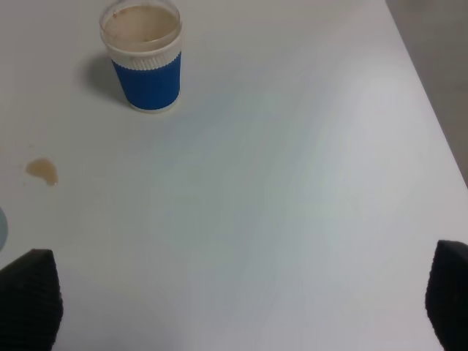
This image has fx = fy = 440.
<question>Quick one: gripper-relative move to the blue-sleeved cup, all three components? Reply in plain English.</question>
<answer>That's 3.7 inches left, 1.7 inches up and 14.2 inches forward.</answer>
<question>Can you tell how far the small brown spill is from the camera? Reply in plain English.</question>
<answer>Estimated at 16.2 inches.</answer>
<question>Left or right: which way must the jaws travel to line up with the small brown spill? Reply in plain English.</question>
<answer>Hmm, left.</answer>
